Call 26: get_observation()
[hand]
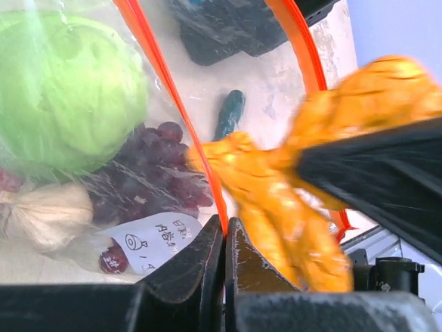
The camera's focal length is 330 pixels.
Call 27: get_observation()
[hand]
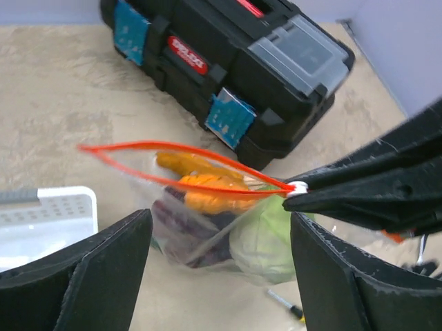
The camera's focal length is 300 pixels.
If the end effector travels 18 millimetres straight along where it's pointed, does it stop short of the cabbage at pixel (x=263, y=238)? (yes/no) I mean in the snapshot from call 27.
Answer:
yes
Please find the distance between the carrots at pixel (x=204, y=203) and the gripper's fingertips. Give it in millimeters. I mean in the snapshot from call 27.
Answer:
About 71 millimetres.
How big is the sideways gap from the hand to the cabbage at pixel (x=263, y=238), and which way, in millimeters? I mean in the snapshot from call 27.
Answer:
My estimate is 31 millimetres right.
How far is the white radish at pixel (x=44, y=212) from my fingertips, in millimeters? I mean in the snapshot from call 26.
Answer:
113 millimetres, roughly.
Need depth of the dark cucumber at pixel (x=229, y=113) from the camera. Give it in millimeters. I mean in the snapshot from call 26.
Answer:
Looks like 426 millimetres.
